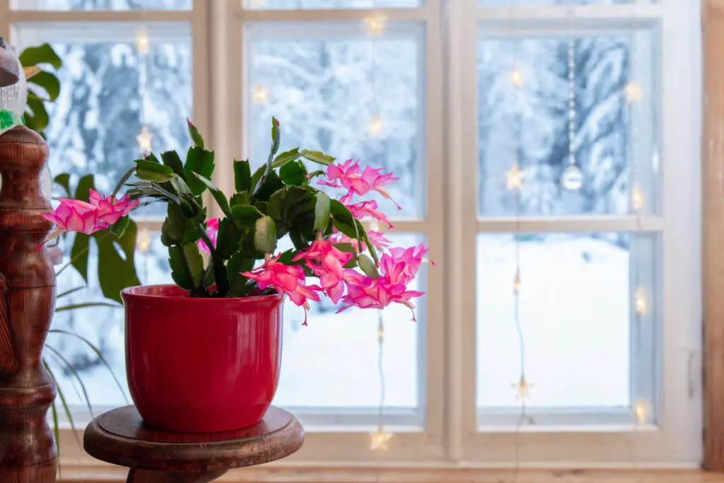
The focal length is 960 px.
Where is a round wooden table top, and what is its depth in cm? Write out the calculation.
Location: (189, 447)
Endpoints: (83, 443), (300, 443)
Apparent size = 300 - 83 = 217 px
True size ≈ 21.0 cm
Distance = focal length · true size / apparent size = 960 · 21.0 / 217 = 92.9 cm
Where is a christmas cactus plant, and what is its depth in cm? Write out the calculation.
Location: (262, 225)
Endpoints: (62, 200), (424, 258)
Apparent size = √((424 - 62)² + (258 - 200)²) = 367 px
True size ≈ 36.3 cm
Distance = focal length · true size / apparent size = 960 · 36.3 / 367 = 95.0 cm
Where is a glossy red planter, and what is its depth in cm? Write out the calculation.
Location: (201, 358)
Endpoints: (126, 341), (277, 373)
Apparent size = √((277 - 126)² + (373 - 341)²) = 154 px
True size ≈ 15.3 cm
Distance = focal length · true size / apparent size = 960 · 15.3 / 154 = 95.4 cm
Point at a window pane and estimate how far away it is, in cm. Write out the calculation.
Location: (342, 102)
Endpoints: (249, 44), (423, 151)
Apparent size = √((423 - 249)² + (151 - 44)²) = 204 px
True size ≈ 38.0 cm
Distance = focal length · true size / apparent size = 960 · 38.0 / 204 = 178.8 cm
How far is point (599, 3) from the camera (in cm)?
177.1
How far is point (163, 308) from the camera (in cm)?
95.0
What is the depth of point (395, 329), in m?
1.792
